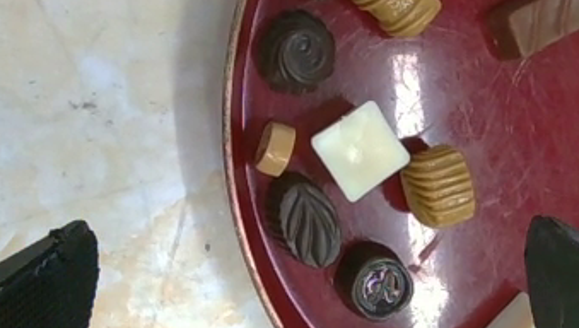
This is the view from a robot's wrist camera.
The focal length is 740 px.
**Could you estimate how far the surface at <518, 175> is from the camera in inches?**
11.6 inches

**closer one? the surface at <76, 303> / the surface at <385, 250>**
the surface at <76, 303>

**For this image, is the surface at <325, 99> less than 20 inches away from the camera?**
yes

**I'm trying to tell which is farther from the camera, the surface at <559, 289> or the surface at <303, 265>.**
the surface at <303, 265>

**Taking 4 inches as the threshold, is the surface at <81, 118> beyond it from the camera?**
yes

